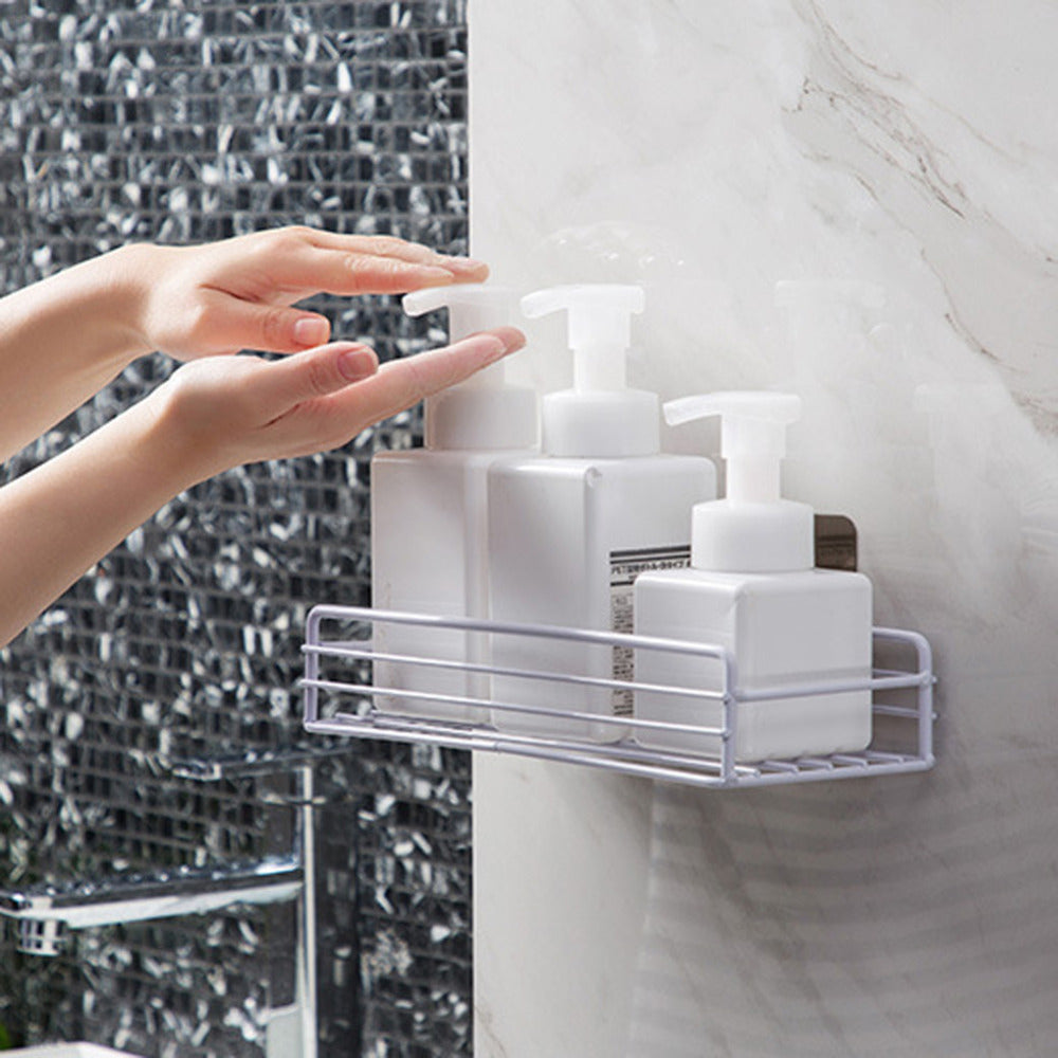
Q: How far does the pump nozzle near (749, 486) sit from the small white pump bottle near (584, 520)? In cm, please. Round it.
A: 7 centimeters
Q: depth of the point at (948, 55)
In cm, please. Round it.
A: 108 centimeters
Q: Depth reading at the small white pump bottle near (584, 520)? In cm, please. Round it.
A: 111 centimeters
Q: How far is the point at (743, 569) from the white wire shelf near (613, 737)? In cm, please. Round it.
A: 10 centimeters
Q: What depth would a depth sensor at the camera report for the white wire shelf near (613, 737)? In cm, please. Round it.
A: 113 centimeters
